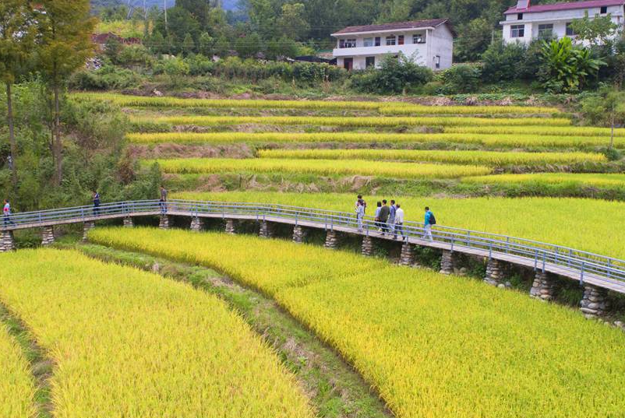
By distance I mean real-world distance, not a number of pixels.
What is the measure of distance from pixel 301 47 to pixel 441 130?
37168mm

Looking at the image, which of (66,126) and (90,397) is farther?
(66,126)

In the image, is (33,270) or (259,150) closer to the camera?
(33,270)

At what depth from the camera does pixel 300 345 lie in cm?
1459

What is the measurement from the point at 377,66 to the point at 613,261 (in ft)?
155

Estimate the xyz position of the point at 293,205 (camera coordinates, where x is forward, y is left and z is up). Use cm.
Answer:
(2819, 102, 20)

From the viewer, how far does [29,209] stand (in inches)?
1163

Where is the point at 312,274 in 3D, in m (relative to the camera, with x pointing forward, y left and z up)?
(19.56, -0.01, -2.41)

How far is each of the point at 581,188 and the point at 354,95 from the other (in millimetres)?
30667

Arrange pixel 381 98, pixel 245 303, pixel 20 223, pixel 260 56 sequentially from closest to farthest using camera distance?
pixel 245 303
pixel 20 223
pixel 381 98
pixel 260 56

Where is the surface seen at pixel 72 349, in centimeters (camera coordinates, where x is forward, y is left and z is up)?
(1360, 624, -366)

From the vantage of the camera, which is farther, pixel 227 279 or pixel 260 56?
pixel 260 56

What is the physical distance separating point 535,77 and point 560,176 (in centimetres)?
2624

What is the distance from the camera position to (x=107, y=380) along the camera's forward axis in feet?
40.1

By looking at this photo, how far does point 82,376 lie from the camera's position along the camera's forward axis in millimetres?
12313

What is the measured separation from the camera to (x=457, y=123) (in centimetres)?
4378

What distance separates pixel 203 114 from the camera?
1827 inches

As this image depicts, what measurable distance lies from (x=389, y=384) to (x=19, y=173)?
1047 inches

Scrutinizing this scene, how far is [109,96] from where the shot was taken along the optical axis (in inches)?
1922

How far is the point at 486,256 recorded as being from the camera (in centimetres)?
1830

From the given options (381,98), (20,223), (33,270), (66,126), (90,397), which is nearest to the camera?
(90,397)

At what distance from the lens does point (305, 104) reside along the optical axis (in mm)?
49970

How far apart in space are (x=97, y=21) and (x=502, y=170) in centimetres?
2528
